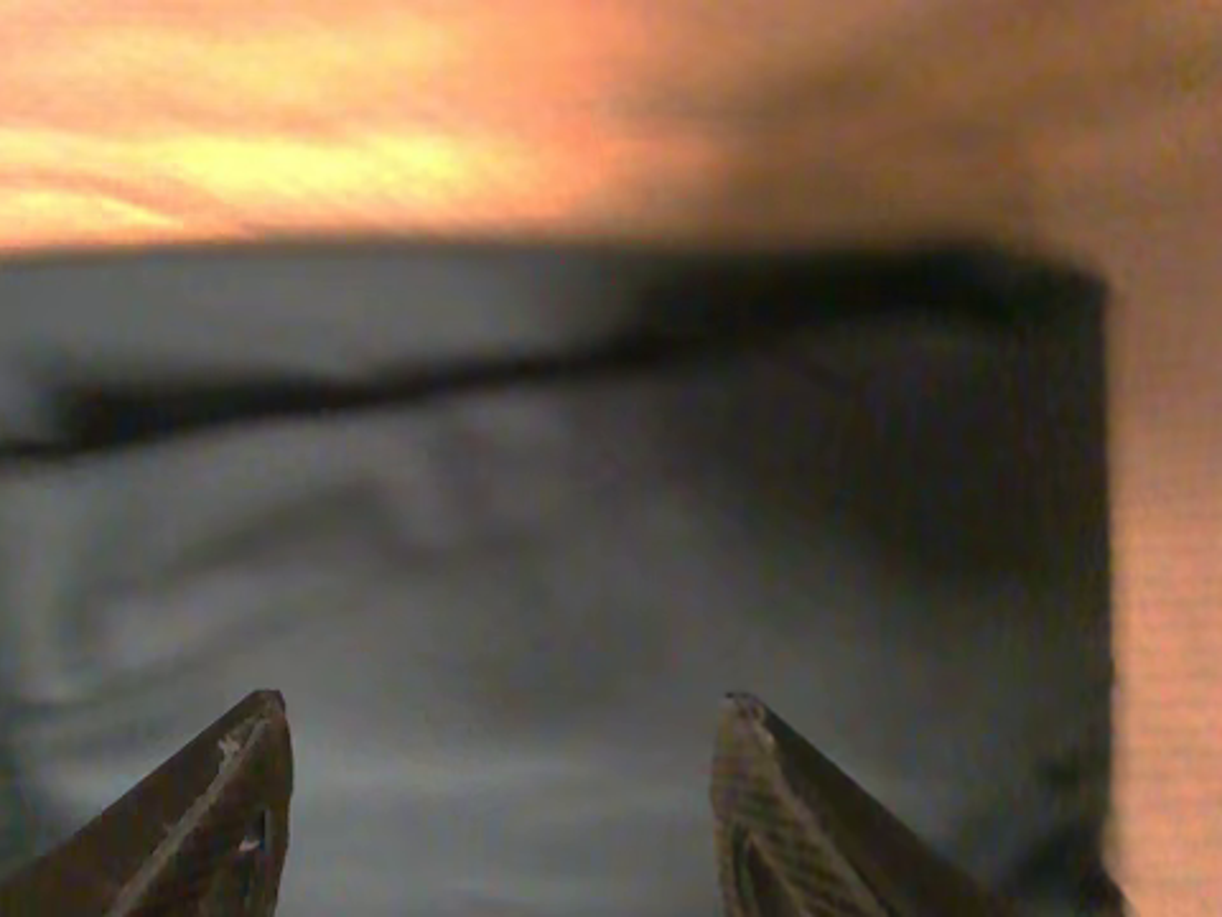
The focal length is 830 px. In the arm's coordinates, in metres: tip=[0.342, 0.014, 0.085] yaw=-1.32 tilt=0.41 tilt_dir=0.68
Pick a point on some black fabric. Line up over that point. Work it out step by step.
Black fabric: pixel (505, 495)
Spot straight below the gripper: (577, 585)
Offset right in the image ≈ -0.017 m
Offset up in the image ≈ 0.021 m
Image right, in the arm's axes = (cos(yaw), sin(yaw)) = (cos(-1.32), sin(-1.32)) = (0.248, -0.969)
Image up, in the arm's axes = (-sin(yaw), cos(yaw)) = (0.969, 0.248)
Move = offset right · image right + offset up · image up = -0.017 · (0.248, -0.969) + 0.021 · (0.969, 0.248) = (0.016, 0.022) m
Goal = tip + move = (0.342, 0.014) + (0.016, 0.022) = (0.358, 0.036) m
Distance to move = √(0.016² + 0.022²) = 0.027 m
Lined up already (within 0.02 m)? 0.027 ≥ 0.02, so no
